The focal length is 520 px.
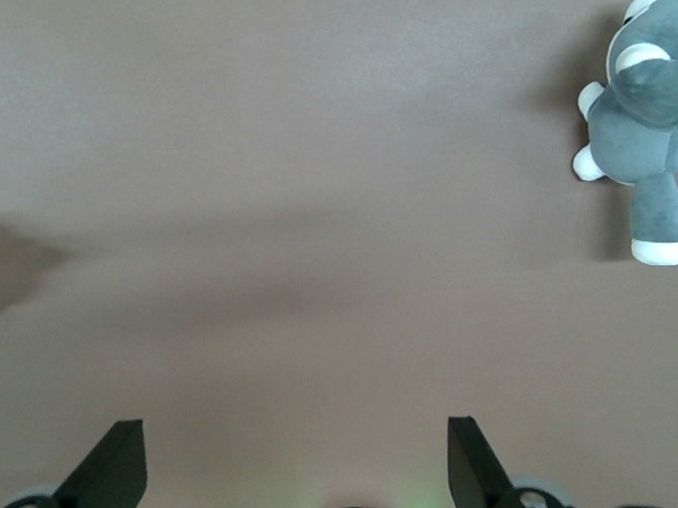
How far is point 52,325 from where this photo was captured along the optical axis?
2.240 feet

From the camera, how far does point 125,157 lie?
62.5cm

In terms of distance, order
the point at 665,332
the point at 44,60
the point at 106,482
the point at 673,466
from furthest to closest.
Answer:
the point at 673,466
the point at 665,332
the point at 44,60
the point at 106,482

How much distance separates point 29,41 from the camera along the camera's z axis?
595mm

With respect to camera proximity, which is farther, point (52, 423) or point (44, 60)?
point (52, 423)

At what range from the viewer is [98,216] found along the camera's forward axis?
0.645 meters

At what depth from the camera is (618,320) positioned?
2.163 feet

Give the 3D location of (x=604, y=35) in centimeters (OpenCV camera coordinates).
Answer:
(30.2, -25.0, 57.7)

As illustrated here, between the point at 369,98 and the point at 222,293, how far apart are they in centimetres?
30.7

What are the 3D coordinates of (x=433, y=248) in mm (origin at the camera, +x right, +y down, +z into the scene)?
(117, -7, 644)

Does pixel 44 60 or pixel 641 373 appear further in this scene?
pixel 641 373

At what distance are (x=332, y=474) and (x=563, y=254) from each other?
43.1 centimetres

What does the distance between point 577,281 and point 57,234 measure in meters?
0.665

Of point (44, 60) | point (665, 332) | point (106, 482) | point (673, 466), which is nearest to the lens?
point (106, 482)

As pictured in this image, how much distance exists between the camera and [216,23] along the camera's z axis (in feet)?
1.919

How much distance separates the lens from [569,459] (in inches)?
27.95

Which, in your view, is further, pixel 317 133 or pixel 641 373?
pixel 641 373

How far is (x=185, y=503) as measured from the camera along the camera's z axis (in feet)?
2.448

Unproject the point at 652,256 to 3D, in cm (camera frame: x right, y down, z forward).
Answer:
(32.9, 0.2, 54.1)

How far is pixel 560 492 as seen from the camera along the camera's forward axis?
0.723 m

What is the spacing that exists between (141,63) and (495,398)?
61.8cm

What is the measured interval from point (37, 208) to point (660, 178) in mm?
729

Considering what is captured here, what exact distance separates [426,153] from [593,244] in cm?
23.8
